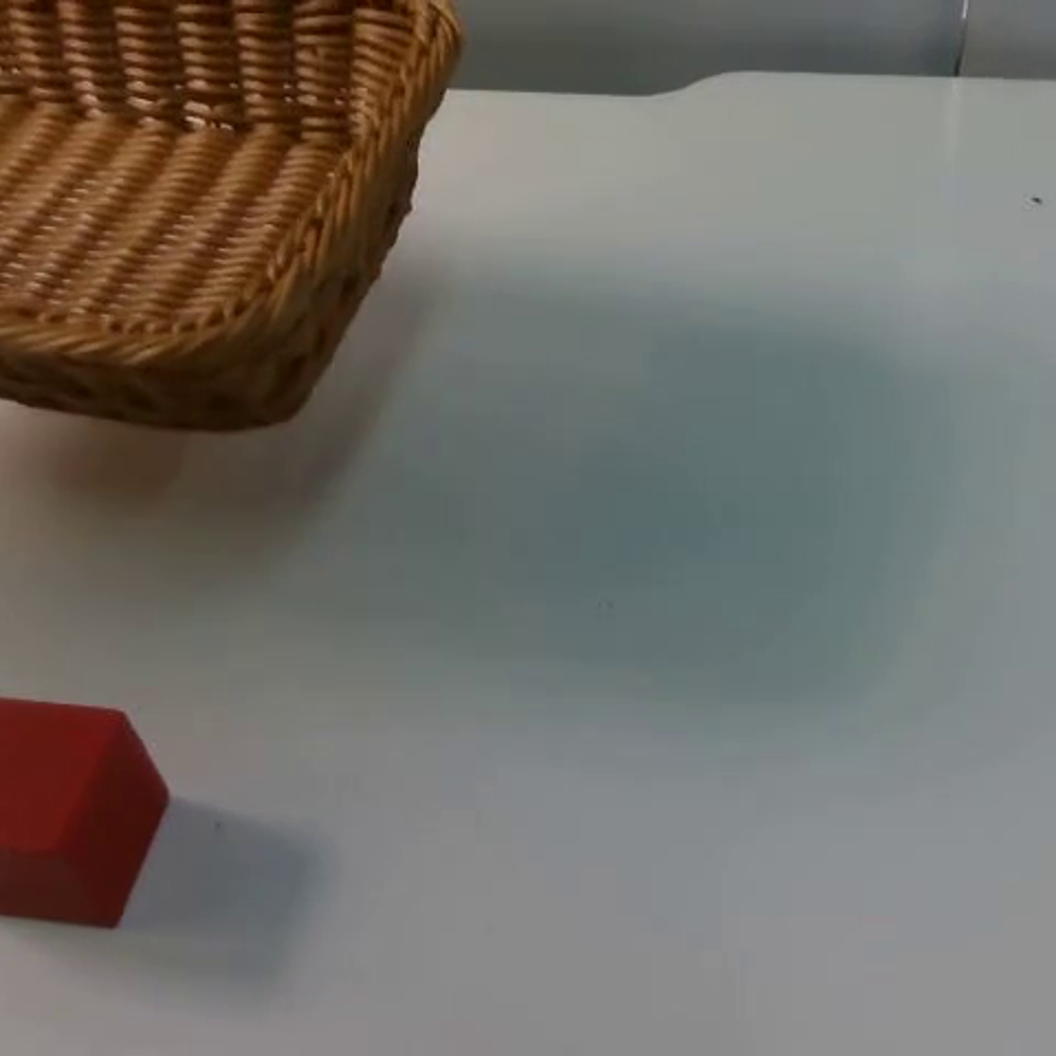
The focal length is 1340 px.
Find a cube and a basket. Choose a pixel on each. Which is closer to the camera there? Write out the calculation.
Cube: at (73, 786), depth ≈ 39.2 cm
Basket: at (199, 163), depth ≈ 55.8 cm
Compare the depths: 39.2 < 55.8
Closer: cube
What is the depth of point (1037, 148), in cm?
70.5
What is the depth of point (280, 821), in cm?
44.3
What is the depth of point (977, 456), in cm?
55.5
